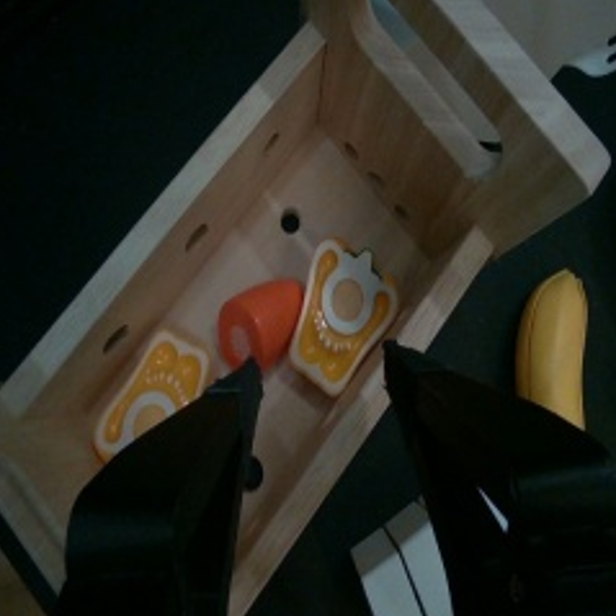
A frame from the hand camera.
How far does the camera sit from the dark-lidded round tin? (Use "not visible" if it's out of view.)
not visible
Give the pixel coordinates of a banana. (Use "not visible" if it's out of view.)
(558, 346)
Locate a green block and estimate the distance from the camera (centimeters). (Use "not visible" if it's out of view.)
not visible
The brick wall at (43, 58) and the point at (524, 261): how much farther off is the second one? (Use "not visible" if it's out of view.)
not visible
